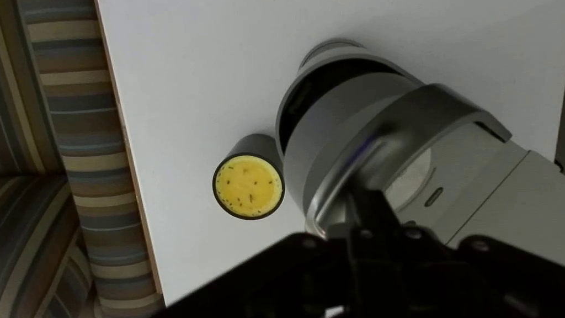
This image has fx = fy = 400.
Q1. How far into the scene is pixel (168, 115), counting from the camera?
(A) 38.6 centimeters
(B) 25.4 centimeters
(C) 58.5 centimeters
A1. (C) 58.5 centimeters

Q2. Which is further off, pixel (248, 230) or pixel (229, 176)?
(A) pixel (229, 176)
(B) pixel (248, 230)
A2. (B) pixel (248, 230)

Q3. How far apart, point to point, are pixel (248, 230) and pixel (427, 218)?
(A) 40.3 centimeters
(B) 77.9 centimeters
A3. (A) 40.3 centimeters

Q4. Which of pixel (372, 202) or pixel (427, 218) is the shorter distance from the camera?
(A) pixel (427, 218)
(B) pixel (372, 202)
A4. (B) pixel (372, 202)

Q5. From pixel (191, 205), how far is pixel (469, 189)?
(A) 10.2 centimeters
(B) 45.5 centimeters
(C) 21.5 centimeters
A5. (B) 45.5 centimeters

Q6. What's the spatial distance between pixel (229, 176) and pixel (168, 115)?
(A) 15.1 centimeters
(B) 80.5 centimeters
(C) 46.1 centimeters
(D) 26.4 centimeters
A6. (A) 15.1 centimeters

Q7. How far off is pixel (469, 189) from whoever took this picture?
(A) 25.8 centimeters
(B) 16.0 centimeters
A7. (A) 25.8 centimeters

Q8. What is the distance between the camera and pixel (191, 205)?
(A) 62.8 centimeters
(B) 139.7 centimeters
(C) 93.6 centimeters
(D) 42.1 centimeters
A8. (A) 62.8 centimeters

